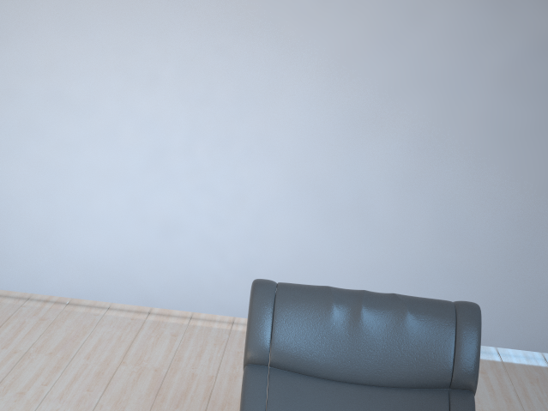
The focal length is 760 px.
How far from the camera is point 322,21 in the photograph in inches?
154

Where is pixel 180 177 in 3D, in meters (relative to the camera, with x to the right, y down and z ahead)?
(-0.52, -0.16, 4.19)

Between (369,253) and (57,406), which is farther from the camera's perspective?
(369,253)

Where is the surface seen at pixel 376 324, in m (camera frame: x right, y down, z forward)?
(0.32, 0.38, 2.41)

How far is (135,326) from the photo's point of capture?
4.24 meters

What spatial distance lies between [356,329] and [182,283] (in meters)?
2.11

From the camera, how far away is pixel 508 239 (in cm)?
415

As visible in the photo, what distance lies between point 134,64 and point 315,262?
1465 millimetres

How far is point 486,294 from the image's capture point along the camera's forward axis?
4.24 m

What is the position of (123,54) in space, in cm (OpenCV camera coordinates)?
(-80, -80, 403)

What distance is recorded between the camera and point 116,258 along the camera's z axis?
4351mm

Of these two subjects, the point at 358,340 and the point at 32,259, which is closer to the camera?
the point at 358,340

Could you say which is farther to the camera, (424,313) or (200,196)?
(200,196)

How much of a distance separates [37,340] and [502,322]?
2543mm

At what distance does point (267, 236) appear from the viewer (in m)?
4.25

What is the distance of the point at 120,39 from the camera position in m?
4.02

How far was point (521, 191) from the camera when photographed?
4075 mm

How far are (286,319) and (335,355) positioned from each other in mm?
191

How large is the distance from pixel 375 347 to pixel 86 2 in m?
2.55

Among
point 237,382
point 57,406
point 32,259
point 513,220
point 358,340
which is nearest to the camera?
point 358,340

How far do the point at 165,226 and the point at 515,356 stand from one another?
209cm

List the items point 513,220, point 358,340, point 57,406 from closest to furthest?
point 358,340, point 57,406, point 513,220

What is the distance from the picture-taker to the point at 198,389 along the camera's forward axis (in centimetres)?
363
